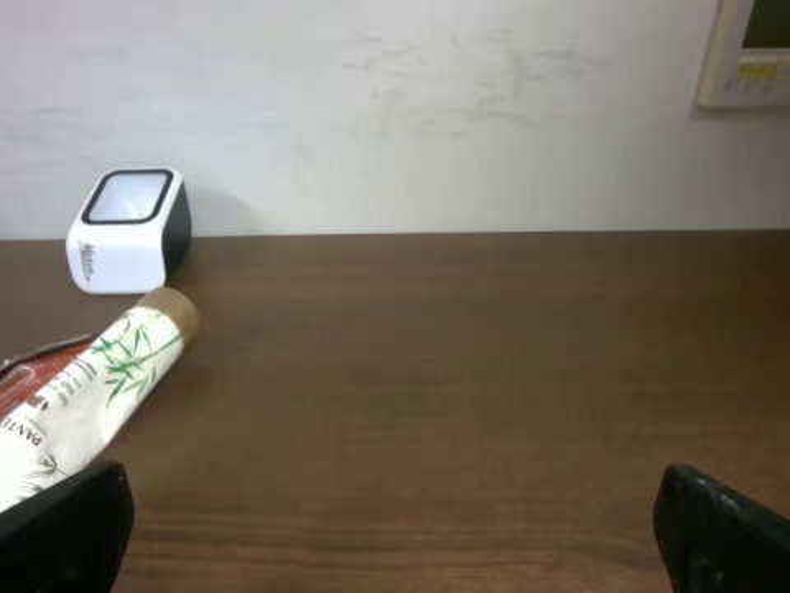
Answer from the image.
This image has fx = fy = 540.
Quick check: width of the white barcode scanner @ (129, 233)?
(A) 0.11m (B) 0.31m (C) 0.51m (D) 0.19m
=> A
From this vantage point, how far off is the white barcode scanner @ (129, 233)?
(A) 1.05m (B) 0.49m
=> B
